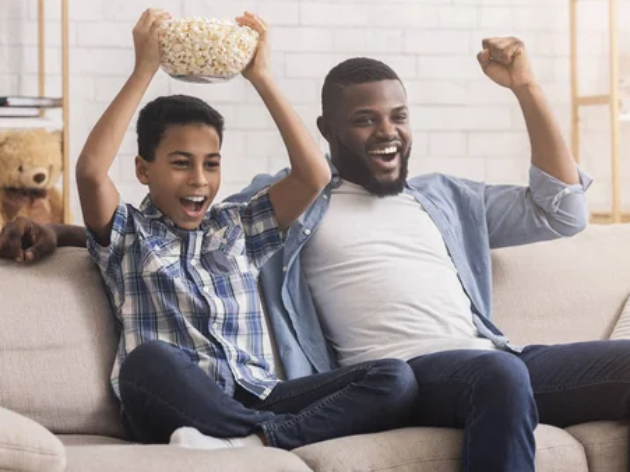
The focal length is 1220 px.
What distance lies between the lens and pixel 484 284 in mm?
2742

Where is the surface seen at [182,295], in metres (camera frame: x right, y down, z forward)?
(-0.26, 0.12, 2.38)

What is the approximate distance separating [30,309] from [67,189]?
4.43 ft

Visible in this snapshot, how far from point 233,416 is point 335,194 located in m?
0.66

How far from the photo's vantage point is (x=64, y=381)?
2.40m

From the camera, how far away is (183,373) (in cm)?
222

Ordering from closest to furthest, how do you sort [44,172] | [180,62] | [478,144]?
[180,62] < [44,172] < [478,144]

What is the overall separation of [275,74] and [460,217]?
1559 mm

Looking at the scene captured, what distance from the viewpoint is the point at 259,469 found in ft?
6.68

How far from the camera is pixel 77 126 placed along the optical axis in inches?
161

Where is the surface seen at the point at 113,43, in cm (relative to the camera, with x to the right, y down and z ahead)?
(-67, -64, 409)

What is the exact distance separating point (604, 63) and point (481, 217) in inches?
77.6

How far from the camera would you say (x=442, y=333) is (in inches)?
99.9

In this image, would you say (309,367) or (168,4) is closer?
(309,367)

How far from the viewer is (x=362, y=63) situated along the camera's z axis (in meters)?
2.76

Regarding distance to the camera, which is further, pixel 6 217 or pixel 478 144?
pixel 478 144

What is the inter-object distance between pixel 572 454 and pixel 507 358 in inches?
8.4

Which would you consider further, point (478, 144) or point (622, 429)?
point (478, 144)

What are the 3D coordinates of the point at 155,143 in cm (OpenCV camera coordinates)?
(-33, -19, 255)

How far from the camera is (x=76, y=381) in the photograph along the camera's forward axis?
241 centimetres

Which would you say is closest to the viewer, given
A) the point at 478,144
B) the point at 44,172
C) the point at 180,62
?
the point at 180,62

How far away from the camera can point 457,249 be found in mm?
2718

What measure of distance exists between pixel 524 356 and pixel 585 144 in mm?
2177
